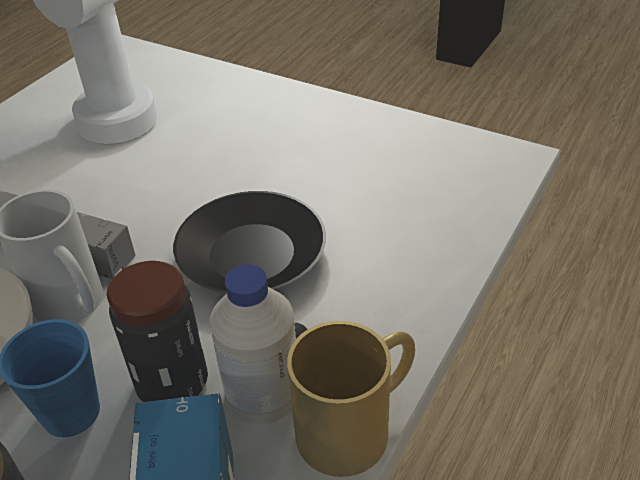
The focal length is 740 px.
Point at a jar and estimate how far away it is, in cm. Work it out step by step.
Location: (157, 331)
Endpoints: (118, 340), (196, 322)
Size in pixels = √((196 - 118)² + (340 - 322)²) = 80 px
Physical size ≈ 5.9 cm
Distance from the camera = focal length × physical size / size in pixels = 740 × 5.9 / 80 = 54.6 cm
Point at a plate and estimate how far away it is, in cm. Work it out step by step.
Location: (249, 238)
Endpoints: (173, 247), (325, 234)
Size in pixels = √((325 - 173)² + (247 - 234)²) = 153 px
Physical size ≈ 14.9 cm
Distance from the camera = focal length × physical size / size in pixels = 740 × 14.9 / 153 = 72.1 cm
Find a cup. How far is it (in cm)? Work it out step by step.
Location: (47, 363)
Endpoints: (38, 322), (58, 436)
Size in pixels = √((58 - 38)² + (436 - 322)²) = 116 px
Physical size ≈ 9.2 cm
Distance from the camera = focal length × physical size / size in pixels = 740 × 9.2 / 116 = 58.7 cm
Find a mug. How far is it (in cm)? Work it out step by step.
Location: (50, 255)
Endpoints: (13, 270), (87, 244)
Size in pixels = √((87 - 13)² + (270 - 244)²) = 78 px
Physical size ≈ 6.6 cm
Distance from the camera = focal length × physical size / size in pixels = 740 × 6.6 / 78 = 62.6 cm
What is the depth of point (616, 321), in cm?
148.2
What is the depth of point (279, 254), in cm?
73.8
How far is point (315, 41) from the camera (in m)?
2.402
